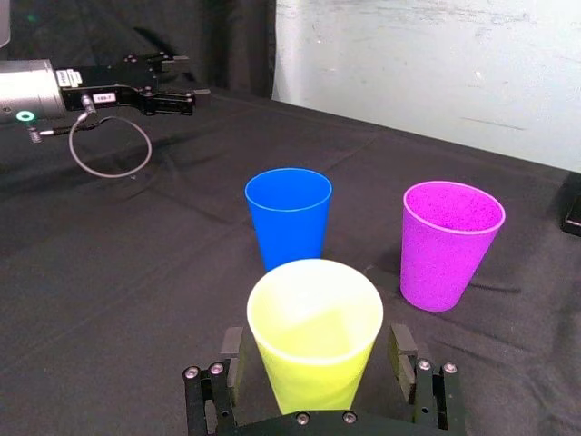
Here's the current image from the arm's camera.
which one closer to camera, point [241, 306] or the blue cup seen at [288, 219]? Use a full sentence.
Out of point [241, 306] and the blue cup seen at [288, 219], closest to the camera is the blue cup seen at [288, 219].
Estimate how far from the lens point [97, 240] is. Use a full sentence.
The depth of point [97, 240] is 35.3 centimeters.
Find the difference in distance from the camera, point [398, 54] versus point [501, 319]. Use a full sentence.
Along the viewing axis, point [398, 54] lies beyond point [501, 319] by 52.3 centimeters.
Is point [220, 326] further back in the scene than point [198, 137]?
No.
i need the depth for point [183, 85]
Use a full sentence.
The camera depth at point [183, 85] is 85.1 centimeters.
